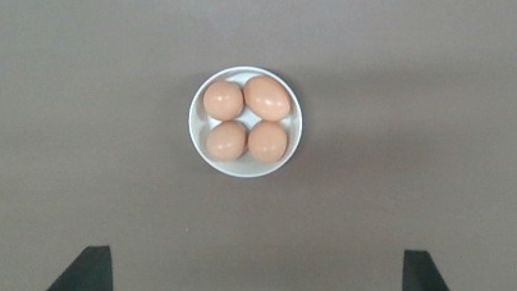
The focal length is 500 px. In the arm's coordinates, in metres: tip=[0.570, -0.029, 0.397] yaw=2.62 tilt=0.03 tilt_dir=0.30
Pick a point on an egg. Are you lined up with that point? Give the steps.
Egg: at (268, 98)
Spot straight below the gripper: (288, 90)
Error right in the image ≈ -0.021 m
Error up in the image ≈ -0.007 m
Image right, in the arm's axes = (cos(yaw), sin(yaw)) = (cos(2.62), sin(2.62)) = (-0.867, 0.498)
Image up, in the arm's axes = (-sin(yaw), cos(yaw)) = (-0.498, -0.867)
Move = error right × image right + error up × image up = -0.021 × (-0.867, 0.498) + (-0.007) × (-0.498, -0.867) = (0.022, -0.004) m
Target = tip + move = (0.570, -0.029) + (0.022, -0.004) = (0.592, -0.033) m
Length of the move = √(0.022² + (-0.004)²) = 0.022 m
Lined up (within 0.02 m)? 0.022 ≥ 0.02, so no
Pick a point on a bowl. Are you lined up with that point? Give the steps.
Bowl: at (247, 166)
Spot straight below the gripper: (288, 90)
Error right in the image ≈ -0.045 m
Error up in the image ≈ -0.084 m
Image right, in the arm's axes = (cos(yaw), sin(yaw)) = (cos(2.62), sin(2.62)) = (-0.867, 0.498)
Image up, in the arm's axes = (-sin(yaw), cos(yaw)) = (-0.498, -0.867)
Move = error right × image right + error up × image up = -0.045 × (-0.867, 0.498) + (-0.084) × (-0.498, -0.867) = (0.081, 0.050) m
Target = tip + move = (0.570, -0.029) + (0.081, 0.050) = (0.651, 0.021) m
Length of the move = √(0.081² + 0.050²) = 0.095 m
Lined up (within 0.02 m)? 0.095 ≥ 0.02, so no
